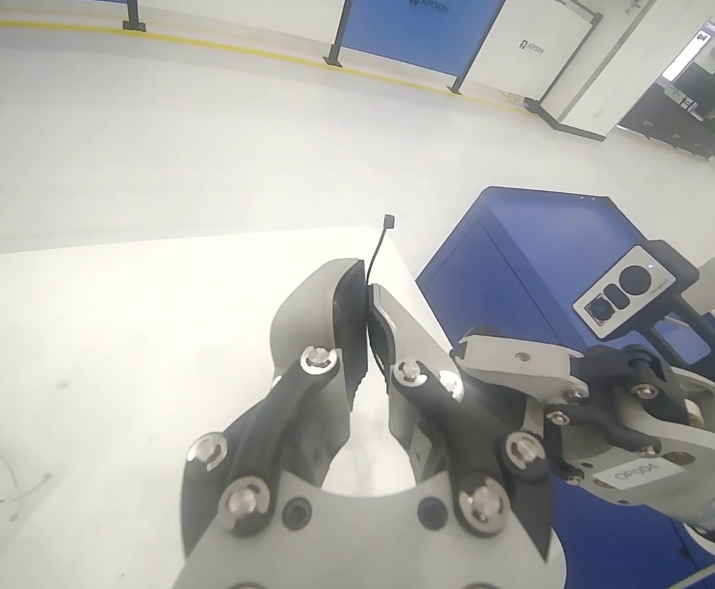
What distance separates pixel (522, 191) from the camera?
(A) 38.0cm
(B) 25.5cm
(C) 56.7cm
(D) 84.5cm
(C) 56.7cm
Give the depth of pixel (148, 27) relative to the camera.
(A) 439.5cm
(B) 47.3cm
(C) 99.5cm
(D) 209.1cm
(D) 209.1cm
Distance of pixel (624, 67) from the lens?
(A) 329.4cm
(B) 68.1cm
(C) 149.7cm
(A) 329.4cm
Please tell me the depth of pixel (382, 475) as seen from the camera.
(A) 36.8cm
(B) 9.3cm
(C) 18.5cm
(A) 36.8cm
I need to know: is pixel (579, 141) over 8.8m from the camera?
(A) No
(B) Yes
(A) No
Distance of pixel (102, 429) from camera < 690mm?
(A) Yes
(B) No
(A) Yes
